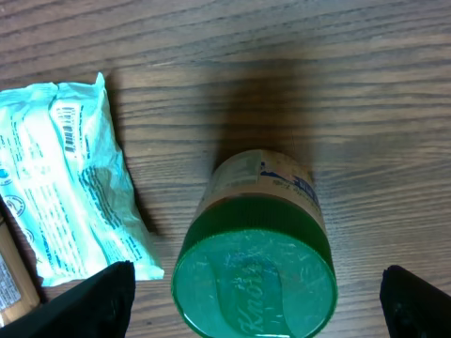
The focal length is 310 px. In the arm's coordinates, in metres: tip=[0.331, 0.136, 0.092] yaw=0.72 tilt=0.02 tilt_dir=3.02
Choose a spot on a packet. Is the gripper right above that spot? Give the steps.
Packet: pixel (40, 125)
Spot straight below the gripper: (259, 249)
Gap right in the image ~ -0.114 m
Gap up in the image ~ 0.027 m
Image right, in the arm's axes = (cos(yaw), sin(yaw)) = (cos(0.72), sin(0.72)) = (0.752, 0.659)
Image up, in the arm's axes = (-sin(yaw), cos(yaw)) = (-0.659, 0.752)
Move = gap right * image right + gap up * image up = -0.114 * (0.752, 0.659) + 0.027 * (-0.659, 0.752) = (-0.104, -0.055) m
New position = tip + move = (0.331, 0.136) + (-0.104, -0.055) = (0.227, 0.081) m
Length of the move = sqrt((-0.104)**2 + (-0.055)**2) = 0.118 m
Lined up (within 0.02 m)? 0.118 >= 0.02, so no
